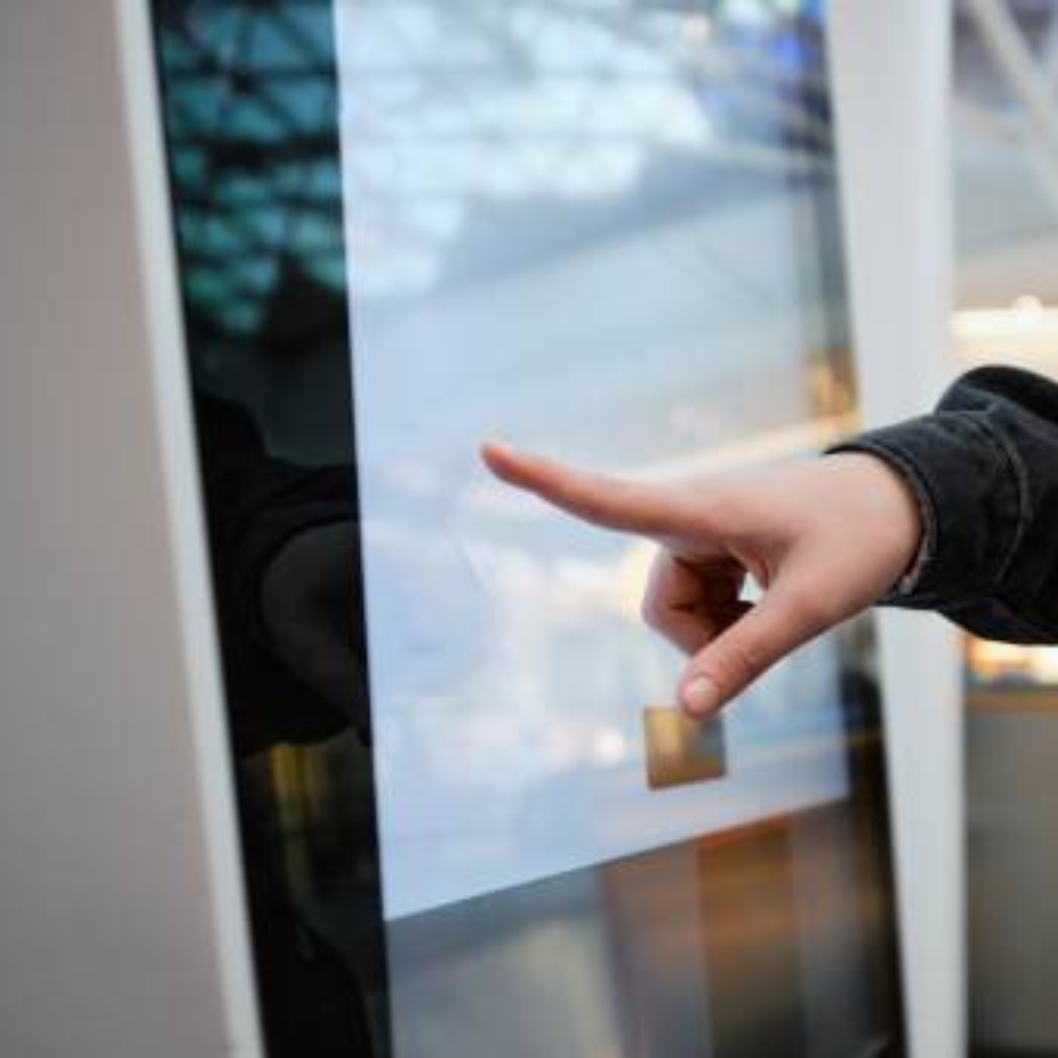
how far away is the jacket cuff from the camera in this shot
(in centimetres) Answer in JSON.
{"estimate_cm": 66.1}
Verify: width of the jacket cuff > 15 centimeters? Answer in JSON.
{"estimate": false}
